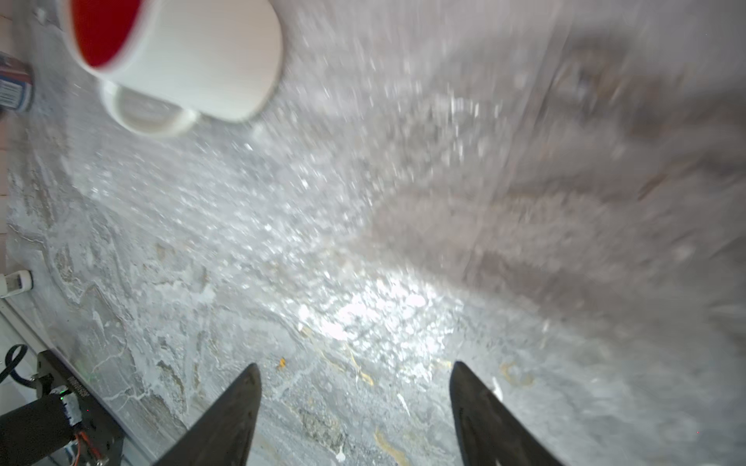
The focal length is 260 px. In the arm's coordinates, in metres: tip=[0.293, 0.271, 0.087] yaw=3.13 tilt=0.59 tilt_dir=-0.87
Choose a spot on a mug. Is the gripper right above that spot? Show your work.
Mug: at (195, 54)
Where the gripper would land: (406, 316)
Offset right in the picture ≈ -0.095 m
Offset up in the picture ≈ 0.133 m
Picture right, in the arm's axes = (cos(yaw), sin(yaw)) = (cos(3.13), sin(3.13)) = (-1.000, 0.012)
Picture up, in the arm's axes = (-sin(yaw), cos(yaw)) = (-0.012, -1.000)
Move = offset right × picture right + offset up × picture up = -0.095 × (-1.000, 0.012) + 0.133 × (-0.012, -1.000) = (0.093, -0.134) m
Target = tip + move = (0.293, 0.271) + (0.093, -0.134) = (0.386, 0.137) m
Distance to move = √(0.093² + (-0.134)²) = 0.163 m
Lined up (within 0.02 m)? 0.163 ≥ 0.02, so no
